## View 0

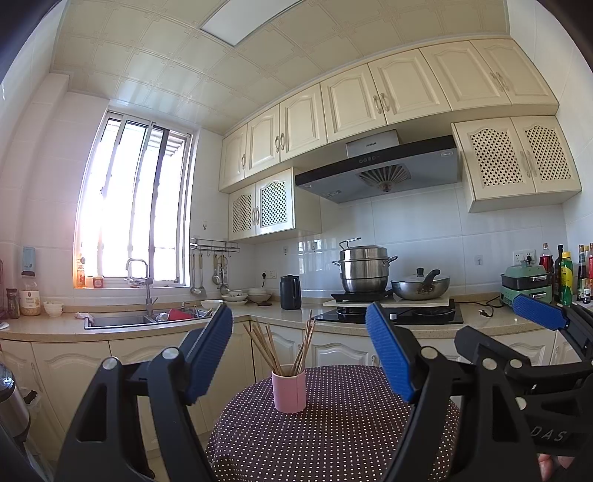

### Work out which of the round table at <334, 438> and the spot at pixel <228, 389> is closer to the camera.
the round table at <334, 438>

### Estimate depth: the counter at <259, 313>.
134.6 cm

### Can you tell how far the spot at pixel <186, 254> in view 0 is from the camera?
161.8 cm

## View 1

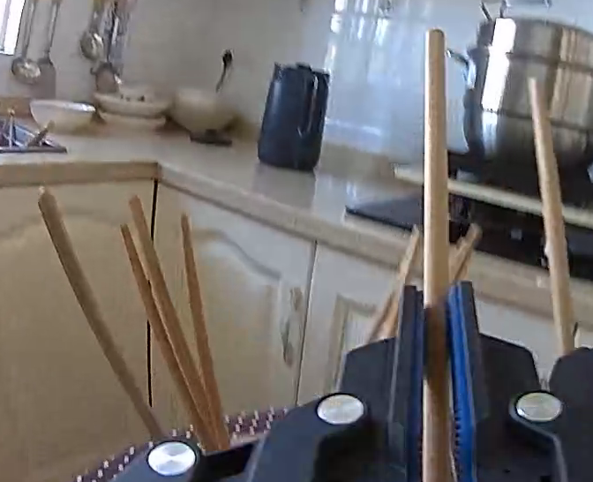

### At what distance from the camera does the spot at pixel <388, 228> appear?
81.1 cm

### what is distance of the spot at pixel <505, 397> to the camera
8.3 cm

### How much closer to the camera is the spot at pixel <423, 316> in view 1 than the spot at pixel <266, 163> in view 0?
141.4 cm

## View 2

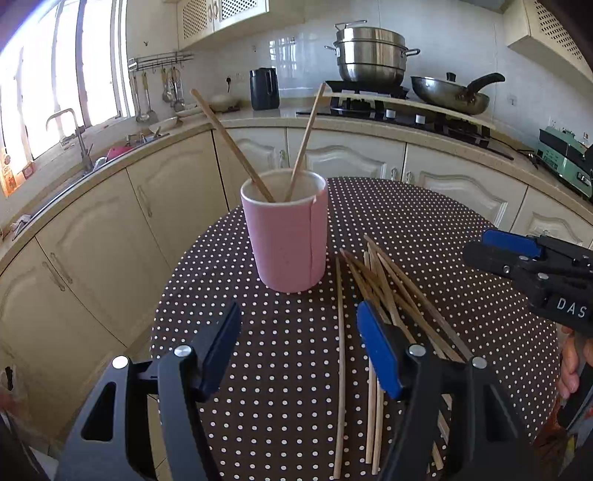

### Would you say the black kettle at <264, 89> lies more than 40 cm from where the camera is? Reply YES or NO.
YES

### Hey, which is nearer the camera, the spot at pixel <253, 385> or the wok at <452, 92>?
the spot at pixel <253, 385>

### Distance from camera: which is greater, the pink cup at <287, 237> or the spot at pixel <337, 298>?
the spot at pixel <337, 298>

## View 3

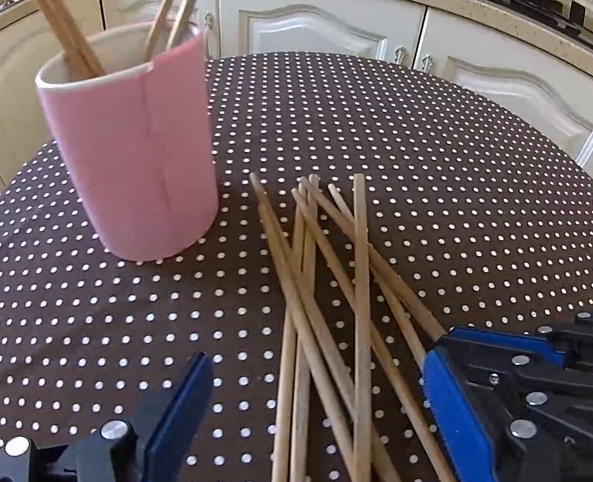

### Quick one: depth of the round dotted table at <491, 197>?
24.1 cm

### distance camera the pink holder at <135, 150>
13.9 cm

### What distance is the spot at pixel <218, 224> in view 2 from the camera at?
35.1 cm

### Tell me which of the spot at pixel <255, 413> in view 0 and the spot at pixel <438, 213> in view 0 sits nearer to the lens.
the spot at pixel <255, 413> in view 0

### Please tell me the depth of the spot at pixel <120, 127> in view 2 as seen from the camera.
85.5 cm

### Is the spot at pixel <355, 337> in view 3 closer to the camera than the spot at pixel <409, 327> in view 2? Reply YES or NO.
YES

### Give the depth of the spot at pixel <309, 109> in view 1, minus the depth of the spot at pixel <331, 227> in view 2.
81.2 cm

